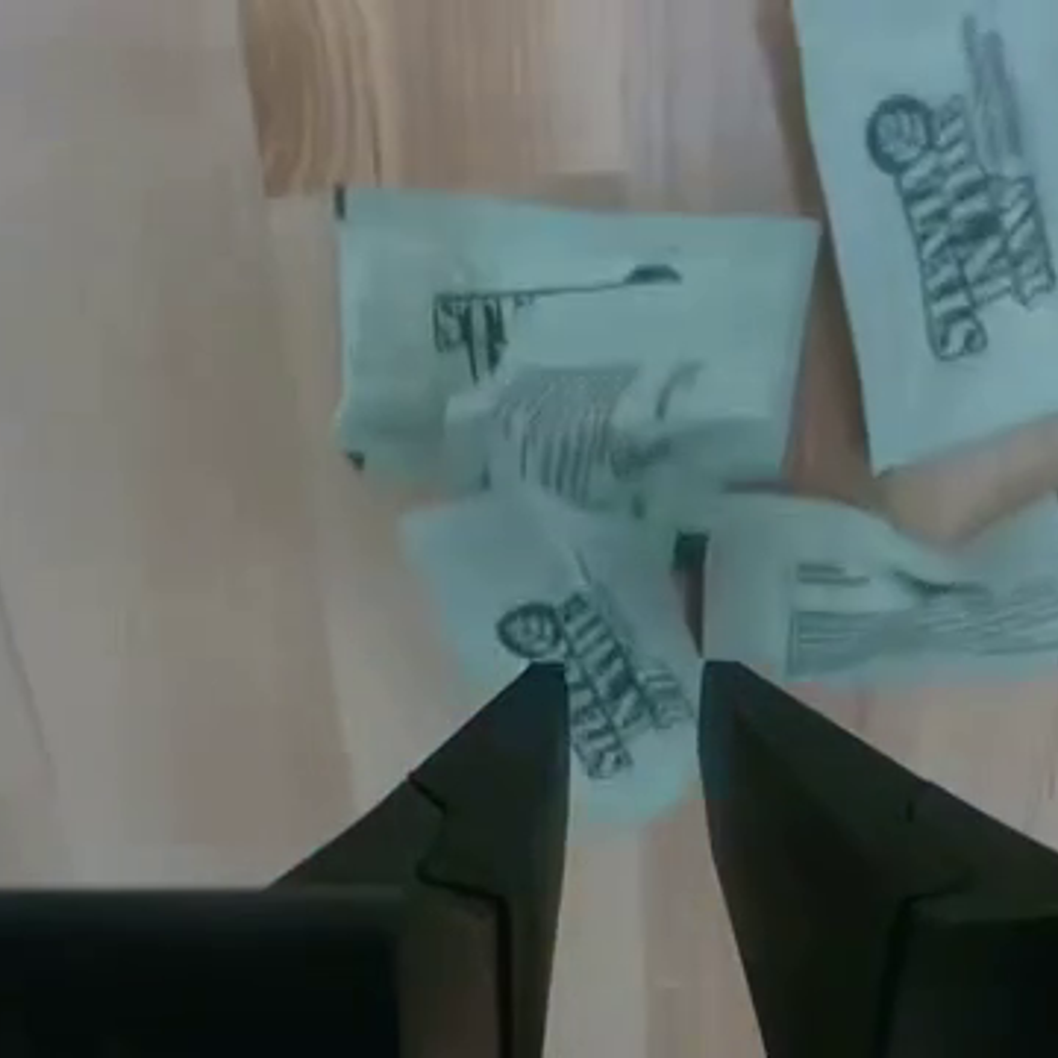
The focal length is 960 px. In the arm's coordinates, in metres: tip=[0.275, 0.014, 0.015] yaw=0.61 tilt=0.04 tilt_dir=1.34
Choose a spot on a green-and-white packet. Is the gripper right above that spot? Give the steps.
Green-and-white packet: at (551, 586)
Where the gripper would land: (616, 621)
Offset right in the image ≈ -0.009 m
Offset up in the image ≈ 0.005 m
Image right, in the arm's axes = (cos(yaw), sin(yaw)) = (cos(0.61), sin(0.61)) = (0.820, 0.573)
Image up, in the arm's axes = (-sin(yaw), cos(yaw)) = (-0.573, 0.820)
Move = offset right · image right + offset up · image up = -0.009 · (0.820, 0.573) + 0.005 · (-0.573, 0.820) = (-0.010, -0.001) m
New position = tip + move = (0.275, 0.014) + (-0.010, -0.001) = (0.265, 0.013) m
Length of the move = √((-0.010)² + (-0.001)²) = 0.010 m
Lined up (within 0.02 m)? 0.010 < 0.02, so yes
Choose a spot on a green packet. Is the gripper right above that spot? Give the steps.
Green packet: at (941, 77)
Where the gripper would land: (616, 621)
Offset right in the image ≈ 0.038 m
Offset up in the image ≈ 0.068 m
Image right, in the arm's axes = (cos(yaw), sin(yaw)) = (cos(0.61), sin(0.61)) = (0.820, 0.573)
Image up, in the arm's axes = (-sin(yaw), cos(yaw)) = (-0.573, 0.820)
Move = offset right · image right + offset up · image up = 0.038 · (0.820, 0.573) + 0.068 · (-0.573, 0.820) = (-0.008, 0.078) m
New position = tip + move = (0.275, 0.014) + (-0.008, 0.078) = (0.267, 0.092) m
Length of the move = √((-0.008)² + 0.078²) = 0.078 m
Lined up (within 0.02 m)? 0.078 ≥ 0.02, so no
